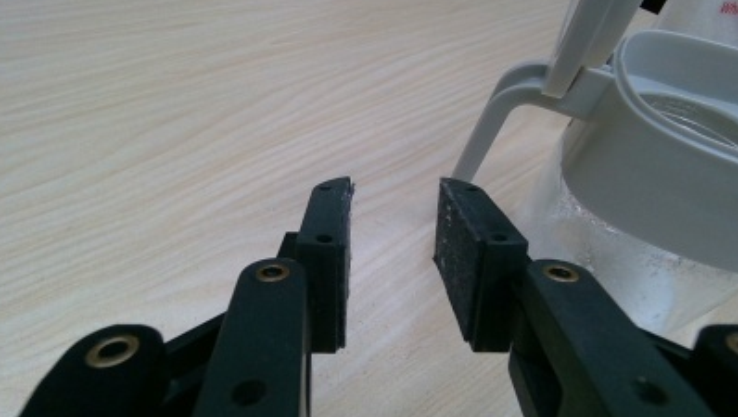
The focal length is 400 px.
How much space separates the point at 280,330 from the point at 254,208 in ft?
0.502

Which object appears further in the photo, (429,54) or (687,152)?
(429,54)

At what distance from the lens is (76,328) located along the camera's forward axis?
0.156 m

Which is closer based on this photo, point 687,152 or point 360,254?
point 687,152

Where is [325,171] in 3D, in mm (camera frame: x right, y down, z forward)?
(-25, -21, 230)

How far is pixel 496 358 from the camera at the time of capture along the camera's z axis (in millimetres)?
167

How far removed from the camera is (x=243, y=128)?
0.247 m

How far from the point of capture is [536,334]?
7.1 centimetres

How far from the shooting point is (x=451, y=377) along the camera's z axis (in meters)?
0.160

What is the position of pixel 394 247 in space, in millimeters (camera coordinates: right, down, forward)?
(12, 19, 200)

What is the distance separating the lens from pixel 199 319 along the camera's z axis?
0.164m

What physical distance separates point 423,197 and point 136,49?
0.237 meters

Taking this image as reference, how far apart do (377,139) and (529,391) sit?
0.199 m

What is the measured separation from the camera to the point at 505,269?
0.081m

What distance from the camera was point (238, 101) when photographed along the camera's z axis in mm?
265

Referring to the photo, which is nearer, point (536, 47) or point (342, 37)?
point (342, 37)

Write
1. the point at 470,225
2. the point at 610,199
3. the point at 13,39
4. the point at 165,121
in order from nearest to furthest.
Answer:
the point at 470,225, the point at 610,199, the point at 165,121, the point at 13,39

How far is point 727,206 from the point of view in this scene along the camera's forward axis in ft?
0.354

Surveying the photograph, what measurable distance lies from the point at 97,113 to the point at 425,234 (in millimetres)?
207

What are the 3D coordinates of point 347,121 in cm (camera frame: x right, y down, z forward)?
(-1.4, -5.7, 26.3)

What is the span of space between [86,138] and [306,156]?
12.4 centimetres

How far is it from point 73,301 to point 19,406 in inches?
1.58

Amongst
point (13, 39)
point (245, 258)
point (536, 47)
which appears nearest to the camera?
point (245, 258)
